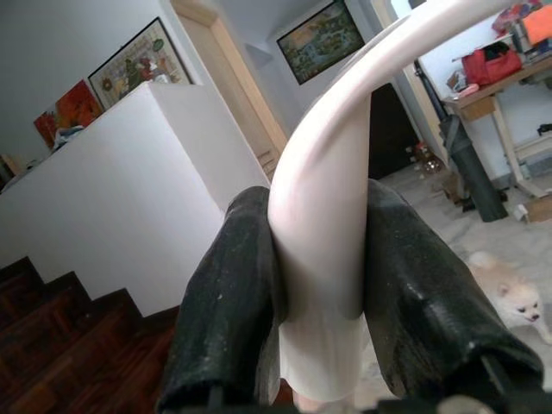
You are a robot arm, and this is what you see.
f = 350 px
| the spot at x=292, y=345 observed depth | 85mm |
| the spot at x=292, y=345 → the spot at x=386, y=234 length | 38mm |
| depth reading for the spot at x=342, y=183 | 64mm |
